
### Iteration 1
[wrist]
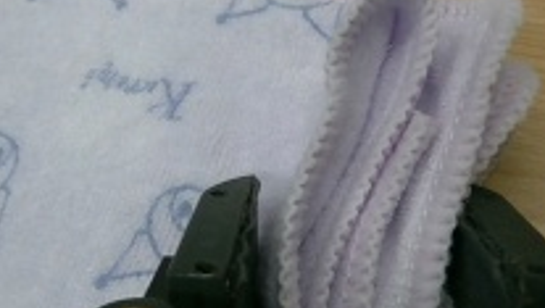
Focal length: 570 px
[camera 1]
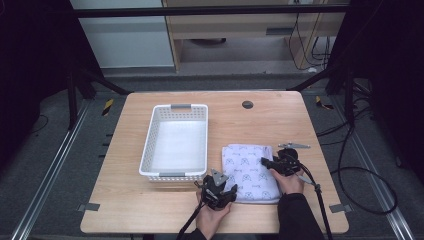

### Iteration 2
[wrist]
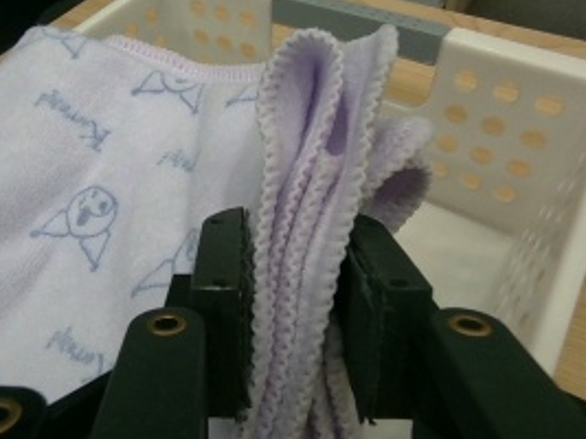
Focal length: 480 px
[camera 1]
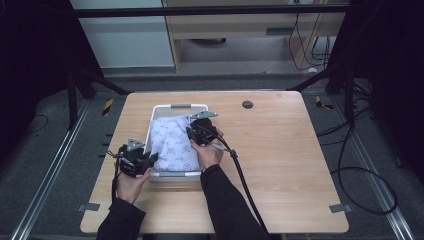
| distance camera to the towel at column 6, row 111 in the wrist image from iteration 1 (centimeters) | 12.7 |
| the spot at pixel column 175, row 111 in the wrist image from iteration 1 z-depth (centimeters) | 11.4 |
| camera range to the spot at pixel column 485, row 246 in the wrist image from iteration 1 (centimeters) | 7.1 |
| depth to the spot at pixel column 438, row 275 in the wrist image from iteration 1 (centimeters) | 7.3 |
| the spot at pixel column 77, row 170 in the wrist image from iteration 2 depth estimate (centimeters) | 14.8 |
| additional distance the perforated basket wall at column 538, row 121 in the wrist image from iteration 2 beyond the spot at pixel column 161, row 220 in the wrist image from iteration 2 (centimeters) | 5.3 |
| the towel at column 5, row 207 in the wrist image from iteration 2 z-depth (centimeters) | 12.9 |
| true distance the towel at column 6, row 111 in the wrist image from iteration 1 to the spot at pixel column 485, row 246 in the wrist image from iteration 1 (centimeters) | 10.3 |
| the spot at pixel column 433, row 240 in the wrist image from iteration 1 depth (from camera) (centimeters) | 7.5 |
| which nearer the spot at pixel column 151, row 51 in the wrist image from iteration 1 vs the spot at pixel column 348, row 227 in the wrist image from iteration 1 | spot at pixel column 348, row 227 in the wrist image from iteration 1 |
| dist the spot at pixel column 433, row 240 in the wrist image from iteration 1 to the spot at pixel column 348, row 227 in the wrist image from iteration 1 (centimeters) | 1.1 |
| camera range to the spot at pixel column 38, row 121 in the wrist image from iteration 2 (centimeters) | 15.2 |
